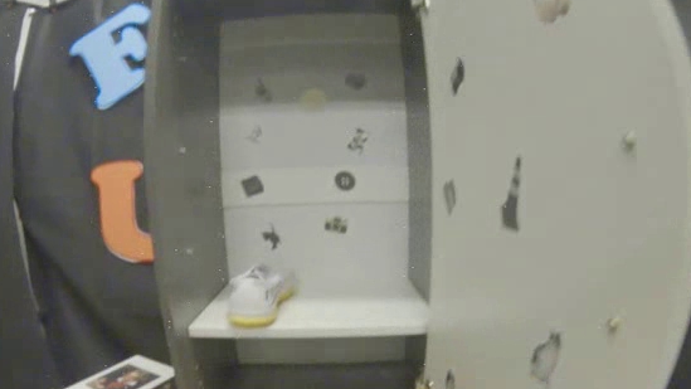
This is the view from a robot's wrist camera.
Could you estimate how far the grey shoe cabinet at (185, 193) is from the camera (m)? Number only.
0.577
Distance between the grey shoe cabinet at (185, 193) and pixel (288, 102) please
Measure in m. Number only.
0.302
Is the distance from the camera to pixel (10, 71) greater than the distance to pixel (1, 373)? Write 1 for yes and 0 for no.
1
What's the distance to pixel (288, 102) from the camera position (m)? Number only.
0.768
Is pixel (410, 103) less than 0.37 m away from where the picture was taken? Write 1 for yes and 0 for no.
0
